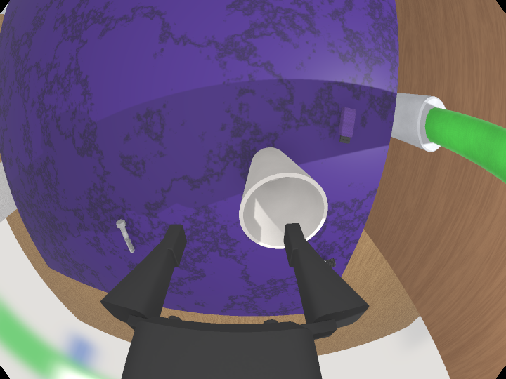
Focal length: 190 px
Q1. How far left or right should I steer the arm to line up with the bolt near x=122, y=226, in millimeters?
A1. Left by 198 millimeters

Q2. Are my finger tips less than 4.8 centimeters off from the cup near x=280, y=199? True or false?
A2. False

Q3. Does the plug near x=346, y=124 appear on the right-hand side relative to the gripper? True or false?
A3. True

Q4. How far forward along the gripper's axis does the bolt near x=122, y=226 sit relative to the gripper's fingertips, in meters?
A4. Roughly 0.109 meters

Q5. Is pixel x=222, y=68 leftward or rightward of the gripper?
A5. Left

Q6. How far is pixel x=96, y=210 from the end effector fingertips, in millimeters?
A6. Roughly 299 millimeters

